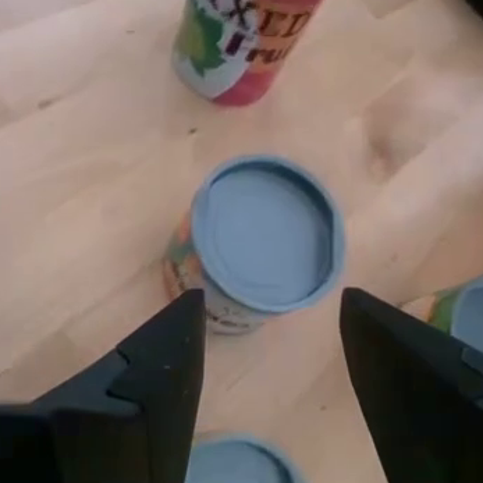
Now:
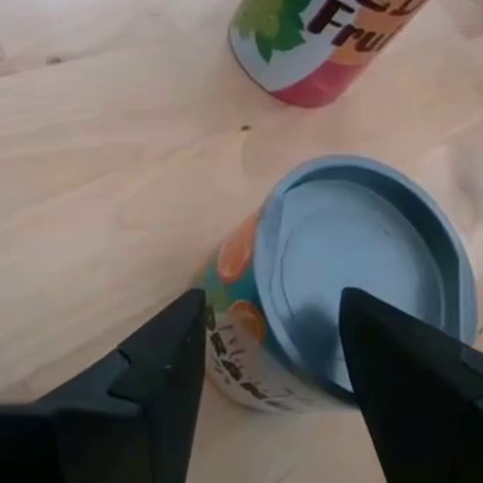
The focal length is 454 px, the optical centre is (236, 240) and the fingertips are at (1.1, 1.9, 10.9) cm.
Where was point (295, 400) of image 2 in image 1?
[249, 319]
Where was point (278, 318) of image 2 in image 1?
[217, 272]
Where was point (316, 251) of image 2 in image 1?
[238, 223]
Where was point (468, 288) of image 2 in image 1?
[340, 234]
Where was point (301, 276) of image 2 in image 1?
[231, 243]
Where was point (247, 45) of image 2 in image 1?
[185, 66]
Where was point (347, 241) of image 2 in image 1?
[259, 213]
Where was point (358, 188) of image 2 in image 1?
[265, 174]
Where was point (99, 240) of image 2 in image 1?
[90, 234]
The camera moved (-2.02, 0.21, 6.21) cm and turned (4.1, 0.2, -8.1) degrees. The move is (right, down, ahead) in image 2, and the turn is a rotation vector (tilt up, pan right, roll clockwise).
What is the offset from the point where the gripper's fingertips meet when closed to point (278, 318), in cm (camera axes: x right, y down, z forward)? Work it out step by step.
Same point in image 1: (217, 272)
Lens distortion: small
Without the rotation = (217, 272) rotated by (-4.1, -0.2, 8.1) degrees = (209, 302)
Parallax in x = 209 - 278 = -69 px
Pixels from centre = 209 - 236 = -27 px
Depth = (focal length * move right - pixels from centre * move ahead) / parallax = (454 * (-2.02) - (-27) * 6.21) / (-69) = (-917.08 - (-167.67)) / (-69) = -749.41 / (-69) = 10.9 cm
Right of the camera = (x - centre x) * depth / focal length = (278 - 236) * 10.9 / 454 = 1.0 cm
Down from the camera = (y - centre y) * depth / focal length = (318 - 240) * 10.9 / 454 = 1.9 cm
From the fingertips = (right, down, depth) - fingertips = (1.0, 1.9, 10.9) - (1.1, 1.9, 10.9) = (-0.1, 0.0, 0.0) cm
If I closed now, would that point be between the fingertips? yes
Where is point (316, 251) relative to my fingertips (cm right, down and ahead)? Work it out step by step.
Same point in image 1: (238, 223)
Lens distortion: small
Without the rotation = (238, 223) rotated by (-4.1, -0.2, 8.1) degrees = (237, 256)
Parallax in x = 237 - 316 = -79 px
Pixels from centre = 237 - 236 = 1 px
Depth = (focal length * move right - pixels from centre * move ahead) / parallax = (454 * (-2.02) - 1 * 6.21) / (-79) = (-917.08 - 6.21) / (-79) = -923.29 / (-79) = 11.7 cm
Right of the camera = (x - centre x) * depth / focal length = (316 - 236) * 11.7 / 454 = 2.1 cm
Down from the camera = (y - centre y) * depth / focal length = (251 - 240) * 11.7 / 454 = 0.3 cm
From the fingertips = (right, down, depth) - fingertips = (2.1, 0.3, 11.7) - (1.1, 1.9, 10.9) = (1.0, -1.6, 0.8) cm
If I closed now, would that point be between the fingertips? maybe
